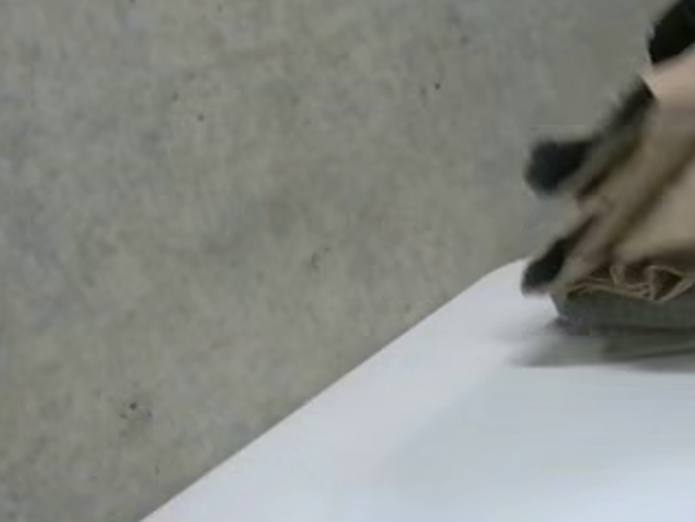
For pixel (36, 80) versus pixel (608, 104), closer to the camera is pixel (36, 80).
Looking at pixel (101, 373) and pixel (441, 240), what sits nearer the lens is pixel (101, 373).
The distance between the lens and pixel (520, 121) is 99.3 cm.
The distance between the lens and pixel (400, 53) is 87.6 cm.
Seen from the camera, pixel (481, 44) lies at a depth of 95.6 cm.
